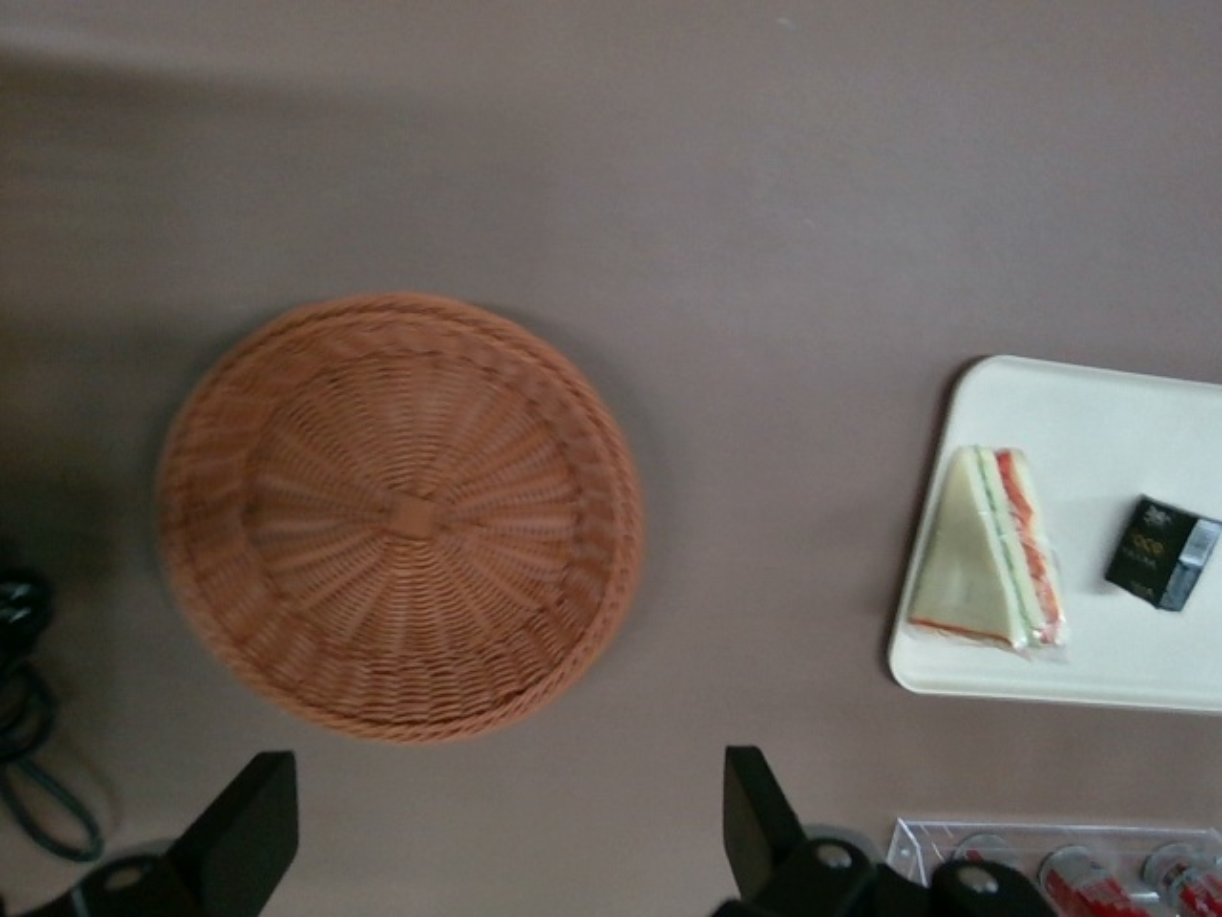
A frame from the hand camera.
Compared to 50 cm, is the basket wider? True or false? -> false
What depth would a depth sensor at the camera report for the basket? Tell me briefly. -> It's 49.8 cm away.
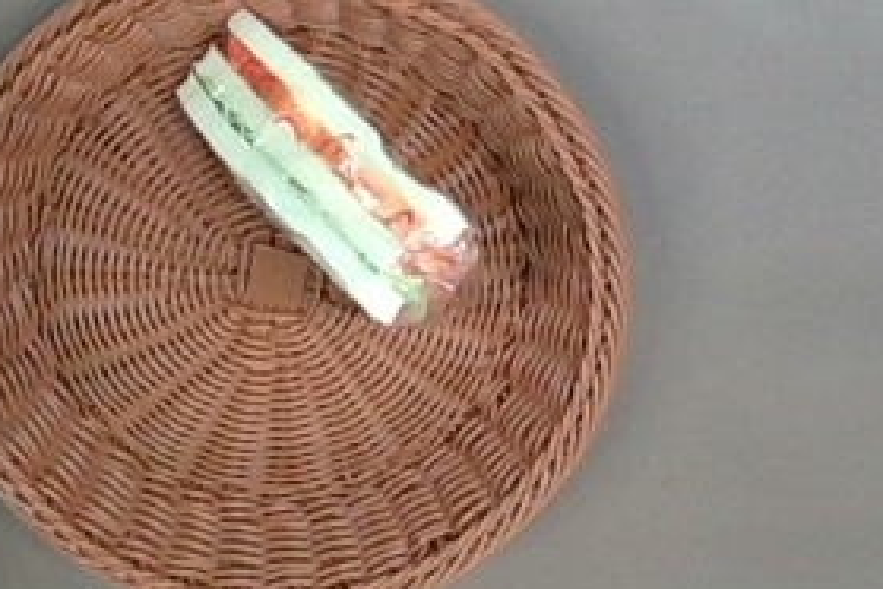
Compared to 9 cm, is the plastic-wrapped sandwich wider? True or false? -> false
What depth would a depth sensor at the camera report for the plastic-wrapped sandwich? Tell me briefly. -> It's 46.8 cm away.
